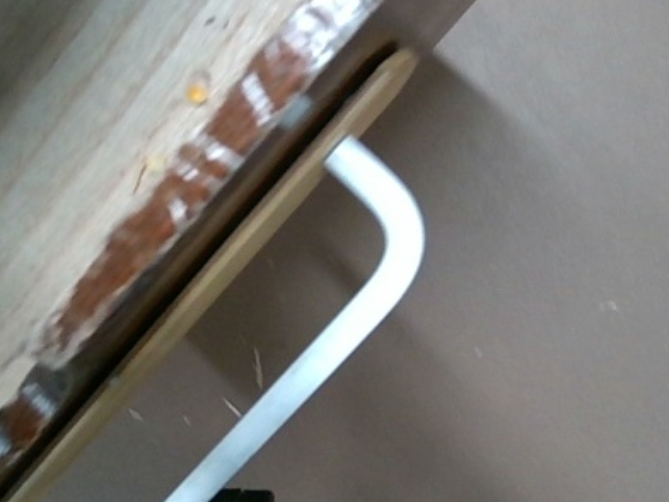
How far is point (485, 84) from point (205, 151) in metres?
0.193

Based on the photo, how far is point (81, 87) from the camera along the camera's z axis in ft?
0.661

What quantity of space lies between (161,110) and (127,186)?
2.5cm

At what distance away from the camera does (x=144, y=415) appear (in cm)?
30.2

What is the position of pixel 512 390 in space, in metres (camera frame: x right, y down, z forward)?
(0.075, 0.059, 0.284)

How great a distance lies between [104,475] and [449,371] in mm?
170

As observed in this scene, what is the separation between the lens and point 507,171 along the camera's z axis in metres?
0.282

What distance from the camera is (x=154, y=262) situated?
0.118m

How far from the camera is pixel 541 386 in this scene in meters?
0.282

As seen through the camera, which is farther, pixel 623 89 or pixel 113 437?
pixel 113 437

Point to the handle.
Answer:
(311, 357)

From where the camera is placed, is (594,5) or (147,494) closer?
(594,5)

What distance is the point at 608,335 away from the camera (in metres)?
0.279

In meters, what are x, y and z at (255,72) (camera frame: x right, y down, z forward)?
(-0.014, -0.030, 0.114)

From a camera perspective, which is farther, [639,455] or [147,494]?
[147,494]

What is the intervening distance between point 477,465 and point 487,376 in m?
0.039

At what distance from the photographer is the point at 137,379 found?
149 mm

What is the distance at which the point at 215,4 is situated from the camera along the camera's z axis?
194mm
